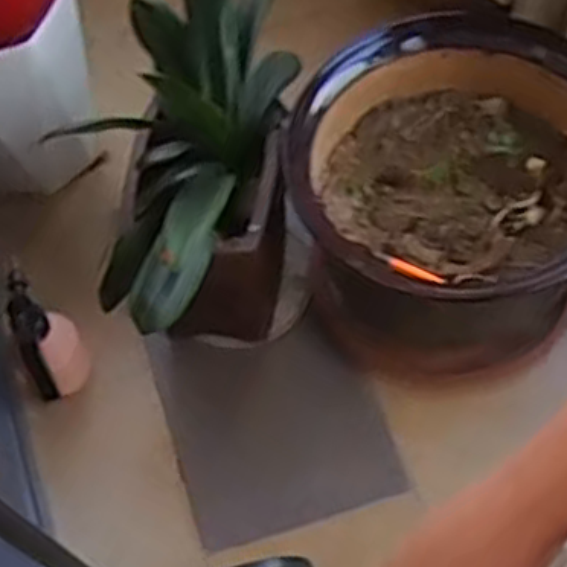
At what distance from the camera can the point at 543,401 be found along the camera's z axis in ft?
4.377

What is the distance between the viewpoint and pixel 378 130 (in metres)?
1.358

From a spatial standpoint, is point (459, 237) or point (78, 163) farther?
point (78, 163)

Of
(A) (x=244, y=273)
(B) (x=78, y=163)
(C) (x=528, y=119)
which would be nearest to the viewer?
(A) (x=244, y=273)

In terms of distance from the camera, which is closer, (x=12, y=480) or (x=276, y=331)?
(x=12, y=480)

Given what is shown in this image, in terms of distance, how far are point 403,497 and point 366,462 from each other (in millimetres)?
67

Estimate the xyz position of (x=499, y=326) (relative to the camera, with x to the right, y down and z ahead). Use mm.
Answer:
(305, 62, 1366)

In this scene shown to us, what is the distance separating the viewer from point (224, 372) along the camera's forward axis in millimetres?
1300

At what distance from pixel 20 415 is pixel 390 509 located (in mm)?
514

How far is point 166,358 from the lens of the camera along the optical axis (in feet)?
4.260

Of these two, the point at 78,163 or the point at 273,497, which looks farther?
the point at 78,163

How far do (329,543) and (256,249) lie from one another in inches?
15.67

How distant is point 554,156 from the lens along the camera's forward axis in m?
1.323

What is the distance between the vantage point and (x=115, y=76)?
1.774 m

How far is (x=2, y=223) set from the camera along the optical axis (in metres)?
1.477

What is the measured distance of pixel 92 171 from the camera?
1548mm

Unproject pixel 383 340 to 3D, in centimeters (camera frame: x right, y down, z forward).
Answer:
(14.3, 8.2, 137.8)

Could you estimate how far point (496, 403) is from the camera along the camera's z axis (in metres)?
1.330

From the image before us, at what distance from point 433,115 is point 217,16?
1.132 feet

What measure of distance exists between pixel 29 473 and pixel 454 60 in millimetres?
783

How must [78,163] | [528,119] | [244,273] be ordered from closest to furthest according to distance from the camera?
[244,273]
[528,119]
[78,163]

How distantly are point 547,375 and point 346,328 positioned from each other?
288 millimetres

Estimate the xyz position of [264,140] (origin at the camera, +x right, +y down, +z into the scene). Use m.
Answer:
(-0.025, -0.186, 1.276)
